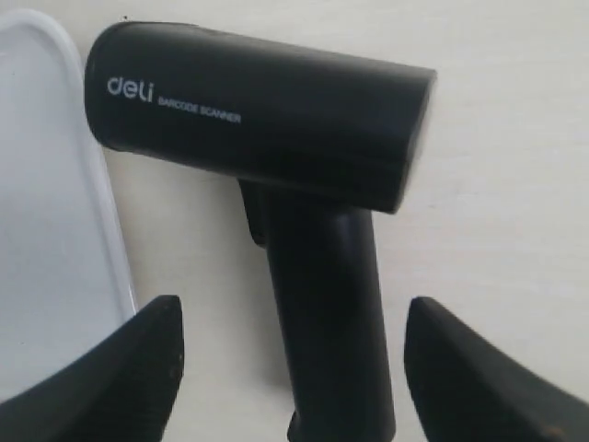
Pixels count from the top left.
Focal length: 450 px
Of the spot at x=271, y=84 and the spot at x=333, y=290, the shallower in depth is the spot at x=271, y=84.
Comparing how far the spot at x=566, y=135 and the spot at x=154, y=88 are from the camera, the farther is the spot at x=566, y=135.
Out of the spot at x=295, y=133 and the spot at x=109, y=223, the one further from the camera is the spot at x=109, y=223.
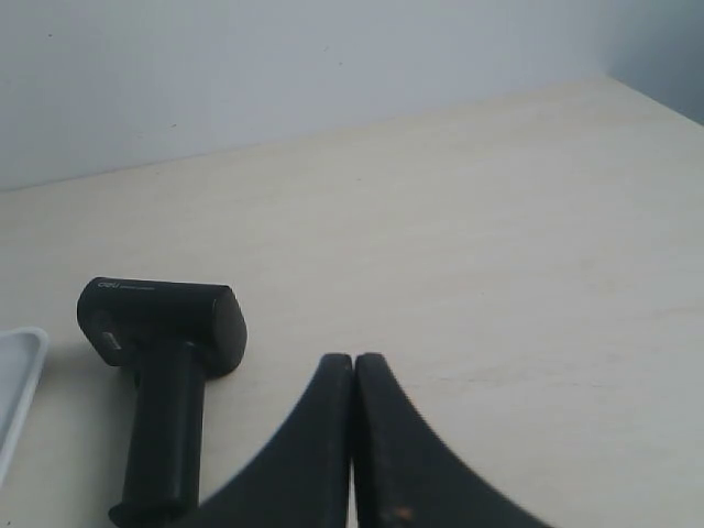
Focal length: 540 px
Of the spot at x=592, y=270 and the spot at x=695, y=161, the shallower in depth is the spot at x=592, y=270.
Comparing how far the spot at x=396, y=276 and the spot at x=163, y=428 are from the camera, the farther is the spot at x=396, y=276.
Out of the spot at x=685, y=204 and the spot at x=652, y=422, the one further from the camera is the spot at x=685, y=204.
